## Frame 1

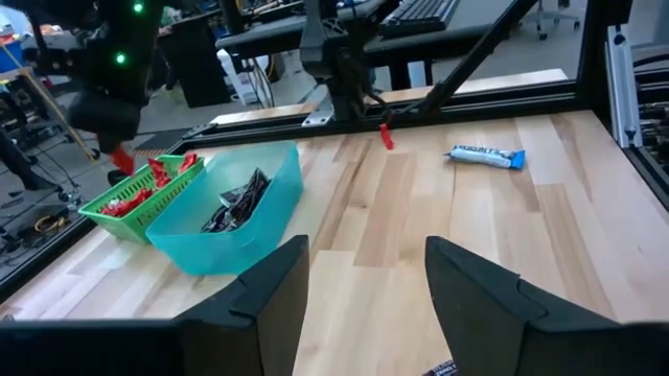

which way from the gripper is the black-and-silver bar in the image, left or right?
Right
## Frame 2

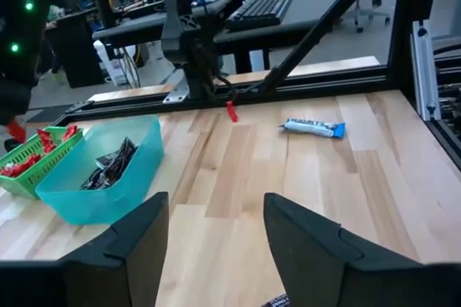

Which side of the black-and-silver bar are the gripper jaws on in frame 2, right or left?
Left
